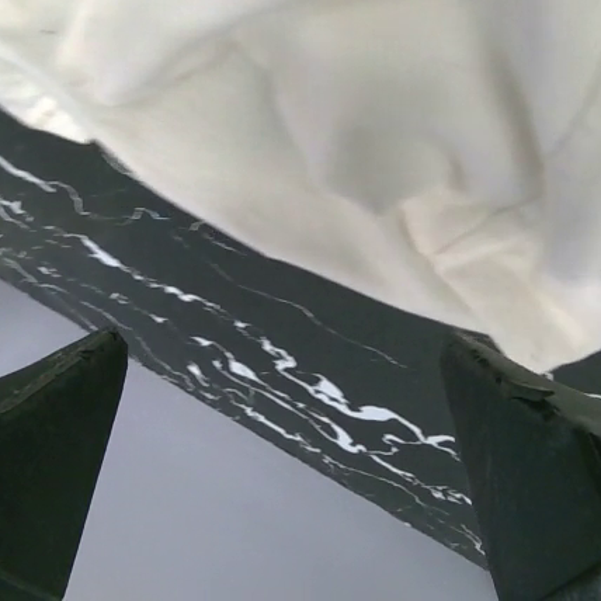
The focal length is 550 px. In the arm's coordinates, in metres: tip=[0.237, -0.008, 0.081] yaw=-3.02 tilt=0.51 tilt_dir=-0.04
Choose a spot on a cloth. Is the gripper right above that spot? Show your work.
Cloth: pixel (472, 124)
Spot straight below the gripper: (356, 235)
Offset right in the picture ≈ 0.026 m
Offset up in the picture ≈ 0.045 m
Picture right, in the arm's axes = (cos(yaw), sin(yaw)) = (cos(-3.02), sin(-3.02)) = (-0.993, -0.121)
Picture up, in the arm's axes = (-sin(yaw), cos(yaw)) = (0.121, -0.993)
Move = offset right × picture right + offset up × picture up = 0.026 × (-0.993, -0.121) + 0.045 × (0.121, -0.993) = (-0.020, -0.048) m
Goal = tip + move = (0.237, -0.008) + (-0.020, -0.048) = (0.217, -0.056) m
Distance to move = √((-0.020)² + (-0.048)²) = 0.052 m
Lined up (within 0.02 m)? 0.052 ≥ 0.02, so no
